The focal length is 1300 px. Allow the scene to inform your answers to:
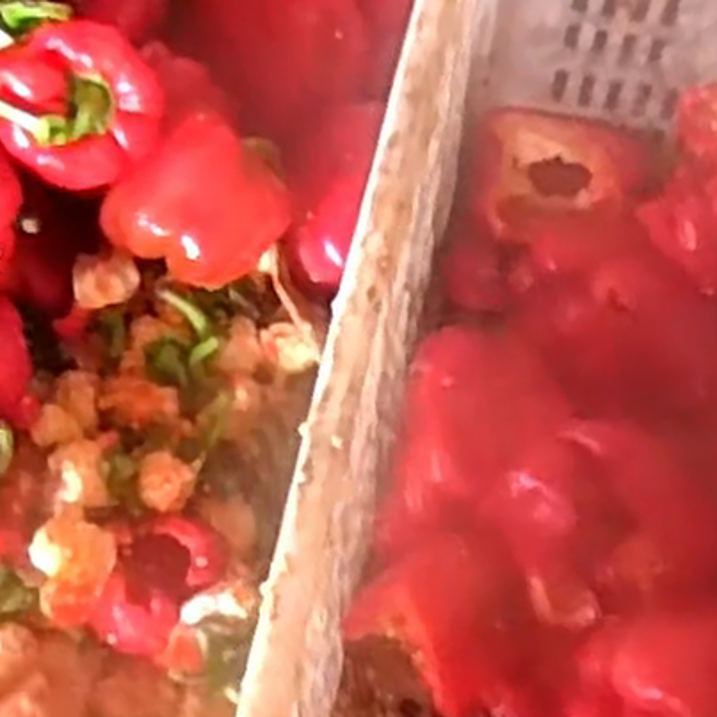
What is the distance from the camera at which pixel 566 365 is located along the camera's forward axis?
2.384 ft

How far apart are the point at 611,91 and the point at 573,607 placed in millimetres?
337

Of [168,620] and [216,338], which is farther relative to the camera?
[216,338]

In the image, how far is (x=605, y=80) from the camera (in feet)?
2.693

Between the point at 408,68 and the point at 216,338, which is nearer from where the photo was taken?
the point at 408,68

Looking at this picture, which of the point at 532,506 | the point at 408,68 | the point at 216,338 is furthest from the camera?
the point at 216,338

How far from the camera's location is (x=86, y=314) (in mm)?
769

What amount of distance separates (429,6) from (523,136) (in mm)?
278

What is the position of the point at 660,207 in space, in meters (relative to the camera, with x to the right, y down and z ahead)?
(0.166, -0.083, 0.739)

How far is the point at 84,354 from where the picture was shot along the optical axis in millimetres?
788

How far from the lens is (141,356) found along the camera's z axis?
0.791 meters

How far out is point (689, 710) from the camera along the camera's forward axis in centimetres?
60.0

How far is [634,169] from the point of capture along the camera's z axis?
83.3 centimetres

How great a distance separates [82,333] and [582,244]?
29.9cm

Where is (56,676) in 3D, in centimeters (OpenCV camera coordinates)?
(-9.0, 9.4, 37.8)

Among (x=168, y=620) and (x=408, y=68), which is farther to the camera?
(x=168, y=620)

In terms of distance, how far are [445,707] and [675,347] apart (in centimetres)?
23.2

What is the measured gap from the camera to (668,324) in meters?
0.723

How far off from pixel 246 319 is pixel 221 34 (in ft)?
0.671

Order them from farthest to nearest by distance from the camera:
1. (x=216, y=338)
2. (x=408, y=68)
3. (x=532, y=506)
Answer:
(x=216, y=338), (x=532, y=506), (x=408, y=68)

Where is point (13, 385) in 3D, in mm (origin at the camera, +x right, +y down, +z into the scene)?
(-193, 15, 716)

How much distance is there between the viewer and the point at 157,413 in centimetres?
78.0

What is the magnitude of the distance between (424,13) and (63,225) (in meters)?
0.294
